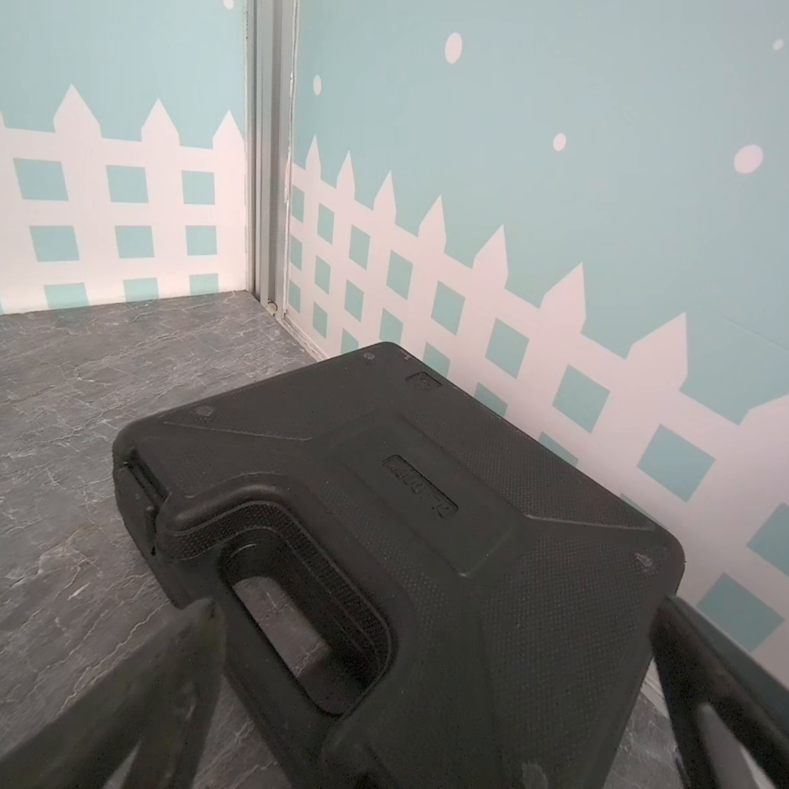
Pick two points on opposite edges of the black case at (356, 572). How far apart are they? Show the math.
Real size ≈ 23.4 cm
Endpoints: (137, 421), (615, 750)
Size in pixels = √((615 - 137)² + (750 - 421)²) = 580 px
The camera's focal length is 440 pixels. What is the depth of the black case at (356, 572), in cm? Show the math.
Distance = focal length × real size / size in pixels = 440 × 23.4 / 580 = 17.8 cm
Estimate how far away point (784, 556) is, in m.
0.21
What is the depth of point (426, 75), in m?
0.32
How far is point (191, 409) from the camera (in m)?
0.22
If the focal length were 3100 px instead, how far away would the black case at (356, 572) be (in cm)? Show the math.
Distance = focal length × real size / size in pixels = 3100 × 23.4 / 580 = 125.1 cm
